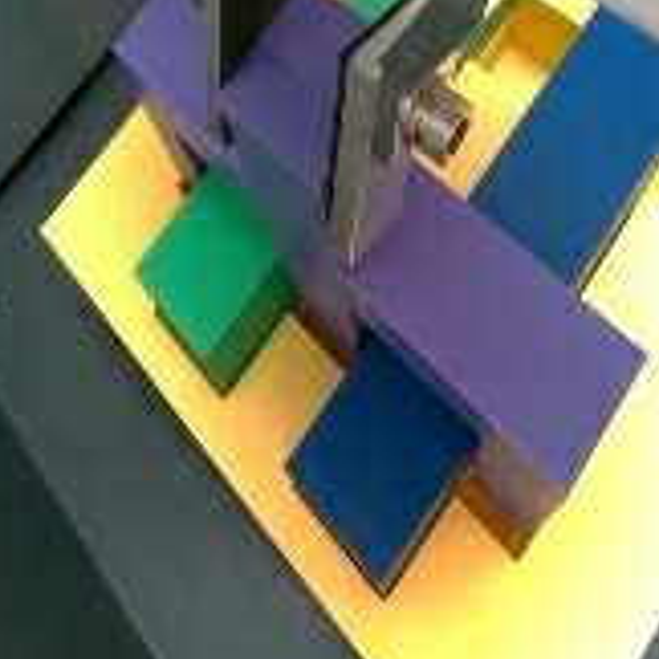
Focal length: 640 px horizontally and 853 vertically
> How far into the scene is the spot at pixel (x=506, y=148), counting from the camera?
8.2 inches from the camera.
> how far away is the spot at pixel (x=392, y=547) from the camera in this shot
7.0 inches, roughly.
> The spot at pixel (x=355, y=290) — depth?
It's roughly 6.7 inches from the lens.
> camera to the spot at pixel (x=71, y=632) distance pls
9.1 inches or so.
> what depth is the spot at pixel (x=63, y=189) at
About 12.6 inches from the camera.
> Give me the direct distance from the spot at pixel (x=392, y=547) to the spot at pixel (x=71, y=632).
Estimated: 5.1 inches.
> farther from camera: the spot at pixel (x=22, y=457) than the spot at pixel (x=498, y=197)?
Yes
